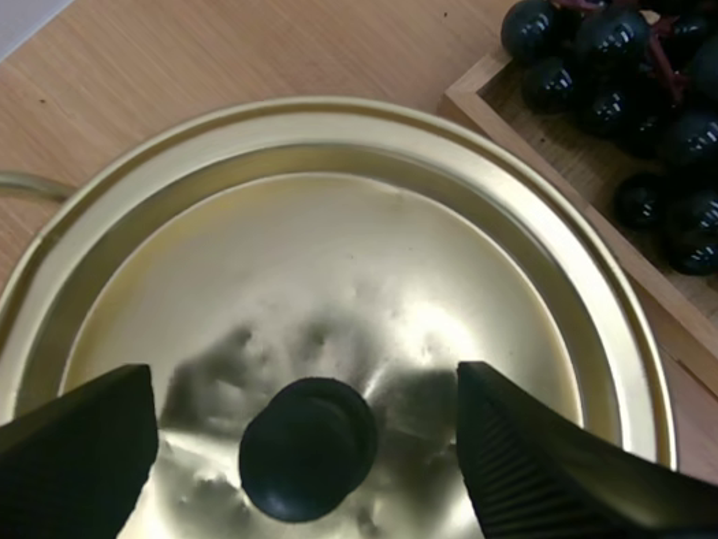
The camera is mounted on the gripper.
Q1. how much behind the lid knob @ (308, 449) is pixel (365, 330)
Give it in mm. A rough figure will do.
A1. Approximately 28 millimeters.

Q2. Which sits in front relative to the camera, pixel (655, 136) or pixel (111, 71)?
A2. Pixel (655, 136).

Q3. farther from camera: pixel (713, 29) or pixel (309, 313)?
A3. Pixel (713, 29).

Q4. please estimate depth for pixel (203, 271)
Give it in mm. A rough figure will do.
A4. Approximately 140 millimeters.

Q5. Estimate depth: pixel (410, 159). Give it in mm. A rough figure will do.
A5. Approximately 140 millimeters.

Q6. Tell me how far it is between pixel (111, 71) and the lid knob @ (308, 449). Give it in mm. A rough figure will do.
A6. Approximately 196 millimeters.

